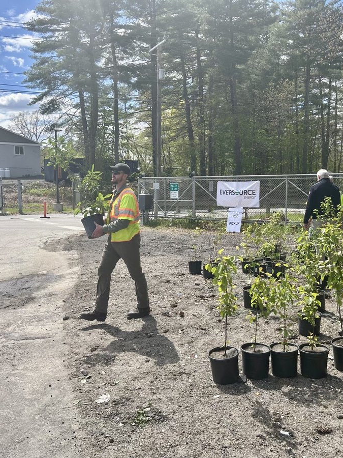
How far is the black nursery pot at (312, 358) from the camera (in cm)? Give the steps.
Opposite edges: (314, 343), (314, 379)
Actual size ~ 31.1 cm
Size in pixels = 379 - 343 = 36 px
Focal length ~ 410 px
Distance = focal length * actual size / size in pixels = 410 * 31.1 / 36 = 354.2 cm
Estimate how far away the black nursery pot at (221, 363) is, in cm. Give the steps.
Opposite edges: (223, 346), (223, 384)
Actual size ~ 33.5 cm
Size in pixels = 384 - 346 = 38 px
Distance = focal length * actual size / size in pixels = 410 * 33.5 / 38 = 361.4 cm
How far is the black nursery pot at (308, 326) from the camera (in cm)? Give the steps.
Opposite edges: (298, 325), (320, 325)
Actual size ~ 25.3 cm
Size in pixels = 320 - 298 = 22 px
Distance = focal length * actual size / size in pixels = 410 * 25.3 / 22 = 471.5 cm
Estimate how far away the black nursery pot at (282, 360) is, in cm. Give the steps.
Opposite edges: (281, 342), (281, 378)
Actual size ~ 31.7 cm
Size in pixels = 378 - 342 = 36 px
Distance = focal length * actual size / size in pixels = 410 * 31.7 / 36 = 361.0 cm
